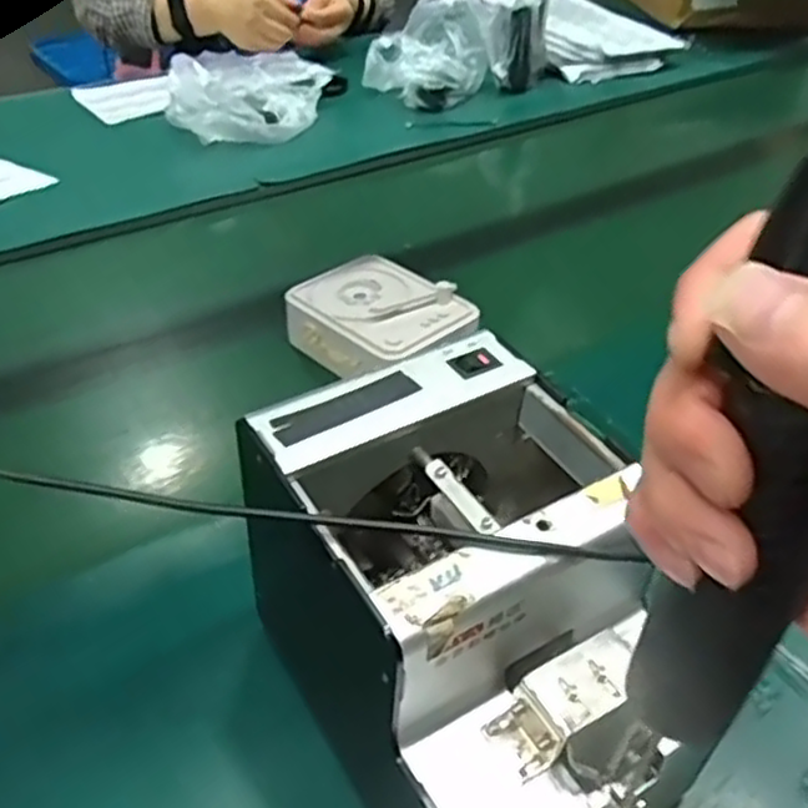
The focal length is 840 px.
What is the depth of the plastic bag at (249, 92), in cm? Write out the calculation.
Edges: (167, 75), (334, 75)
True size ≈ 19.8 cm
Size in the image = 334 - 167 = 167 px
Distance = focal length * true size / size in the image = 840 * 19.8 / 167 = 99.6 cm
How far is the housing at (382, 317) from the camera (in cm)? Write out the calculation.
Edges: (293, 345), (454, 283)
True size ≈ 12.9 cm
Size in the image = sqrt((454 - 293)^2 + (345 - 283)^2) = 173 px
Distance = focal length * true size / size in the image = 840 * 12.9 / 173 = 62.6 cm
